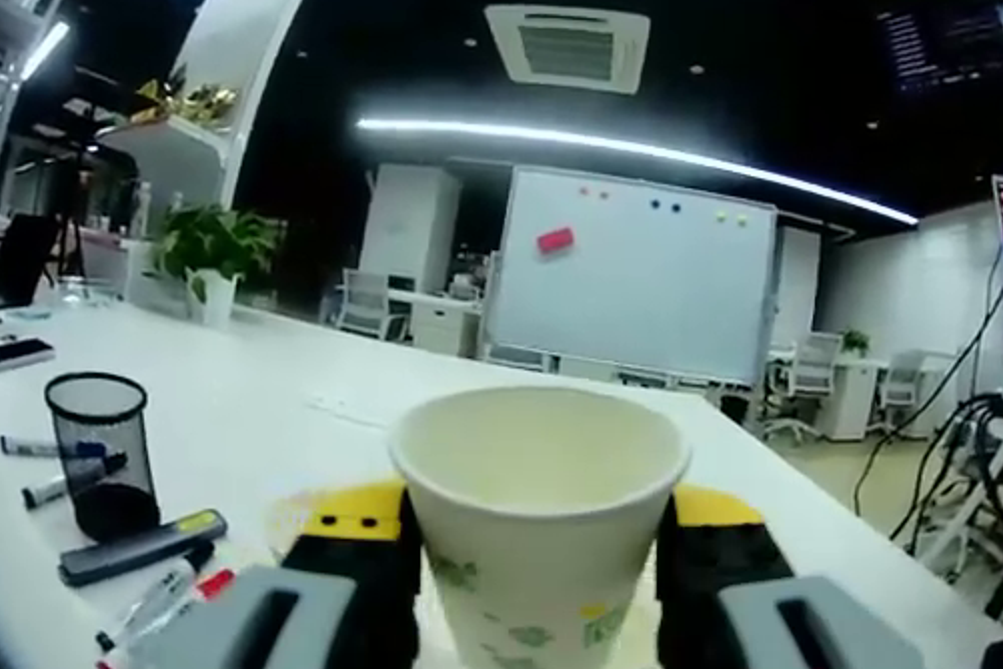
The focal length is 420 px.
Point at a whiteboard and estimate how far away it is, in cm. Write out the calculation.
Position in the image: (659, 287)
Opposite edges: (622, 363), (651, 183)
Size in pixels = sqrt((651 - 622)^2 + (363 - 183)^2) = 182 px
True size: about 58.7 cm
Distance = focal length * true size / size in pixels = 420 * 58.7 / 182 = 135.5 cm
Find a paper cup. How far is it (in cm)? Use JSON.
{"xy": [539, 487], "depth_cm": 12.1}
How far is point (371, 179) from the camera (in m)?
6.01
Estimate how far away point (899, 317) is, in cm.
380.0
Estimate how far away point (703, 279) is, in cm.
127.6
